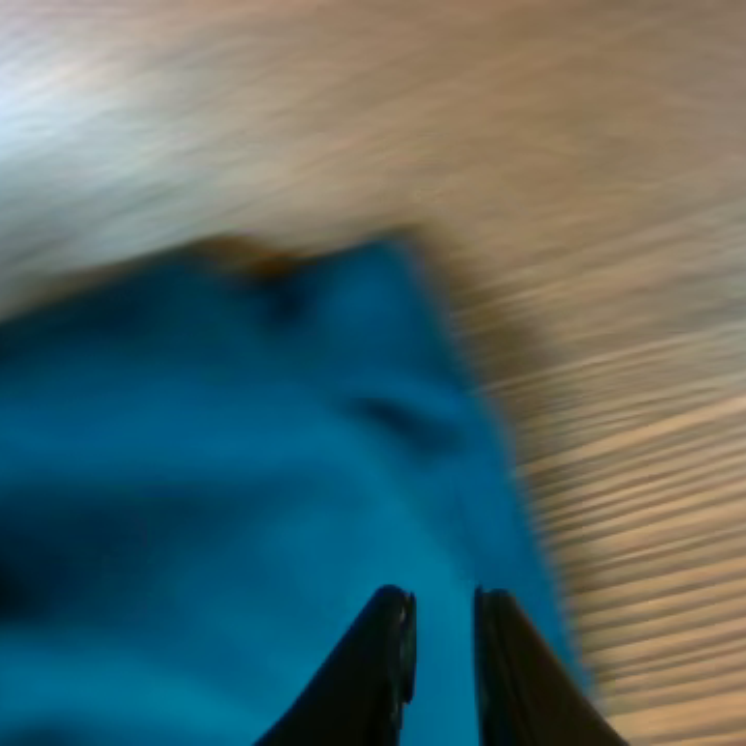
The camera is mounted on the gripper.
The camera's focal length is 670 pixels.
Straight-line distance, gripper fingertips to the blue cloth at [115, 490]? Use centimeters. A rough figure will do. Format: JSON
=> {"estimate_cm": 13}
